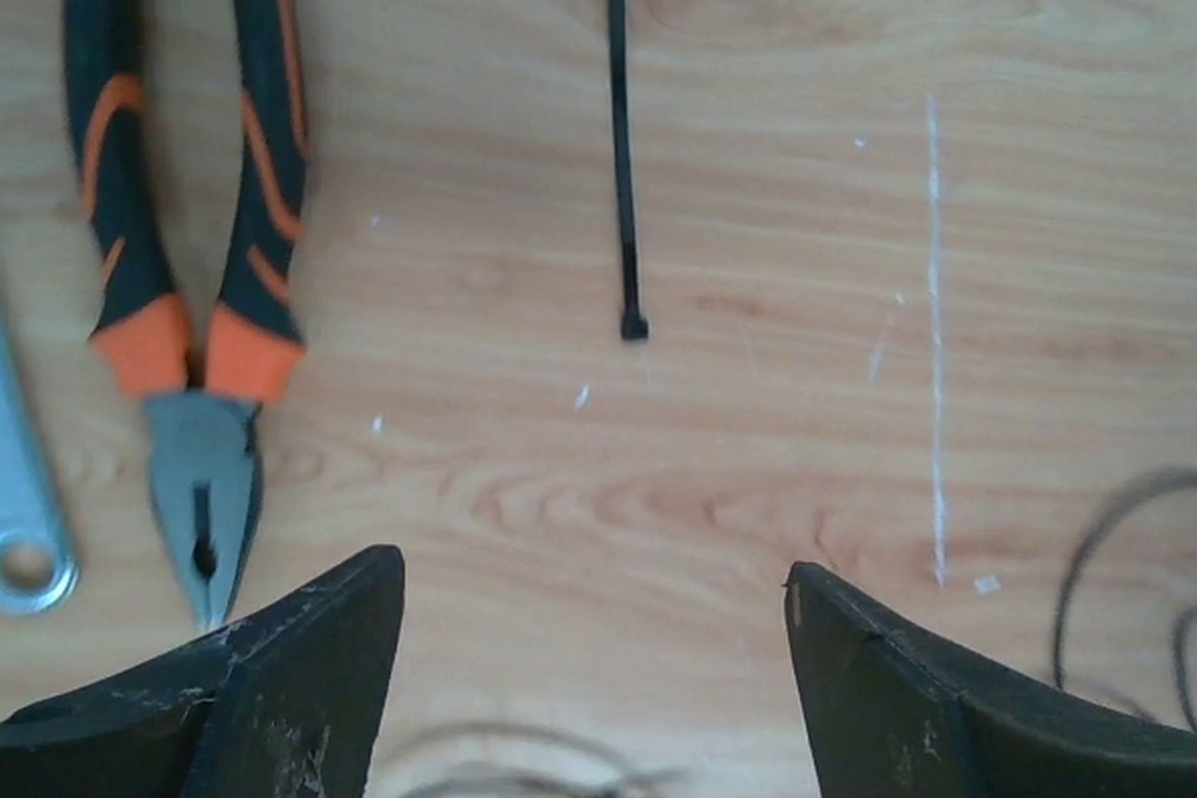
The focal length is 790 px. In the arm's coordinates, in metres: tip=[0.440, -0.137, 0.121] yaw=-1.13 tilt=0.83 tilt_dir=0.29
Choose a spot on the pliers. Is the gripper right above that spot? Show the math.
Pliers: pixel (204, 402)
Spot straight below the gripper: (542, 512)
Gap right in the picture ≈ -0.096 m
Gap up in the picture ≈ 0.032 m
Picture right, in the arm's axes = (cos(yaw), sin(yaw)) = (cos(-1.13), sin(-1.13)) = (0.427, -0.904)
Picture up, in the arm's axes = (-sin(yaw), cos(yaw)) = (0.904, 0.427)
Move = gap right · picture right + gap up · picture up = -0.096 · (0.427, -0.904) + 0.032 · (0.904, 0.427) = (-0.012, 0.100) m
Goal = tip + move = (0.440, -0.137) + (-0.012, 0.100) = (0.428, -0.037) m
Length of the move = √((-0.012)² + 0.100²) = 0.101 m
Lined up (within 0.02 m)? 0.101 ≥ 0.02, so no
